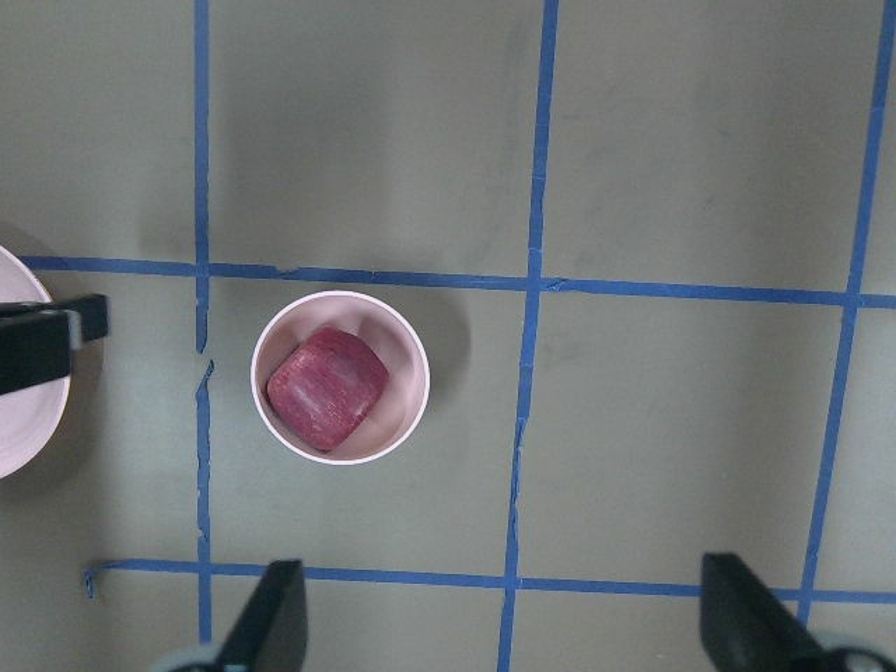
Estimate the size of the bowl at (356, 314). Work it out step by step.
True span ≈ 11.8 cm
Opposite edges: (251, 378), (429, 378)
Span in pixels = 429 - 251 = 178 px
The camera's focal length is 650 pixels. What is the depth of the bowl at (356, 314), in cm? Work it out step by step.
Depth = focal length × true span / span in pixels = 650 × 11.8 / 178 = 43.1 cm
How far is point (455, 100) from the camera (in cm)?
46.0
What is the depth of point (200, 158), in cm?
46.6
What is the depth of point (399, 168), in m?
0.467
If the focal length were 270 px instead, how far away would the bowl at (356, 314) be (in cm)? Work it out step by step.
Depth = focal length × true span / span in pixels = 270 × 11.8 / 178 = 17.9 cm
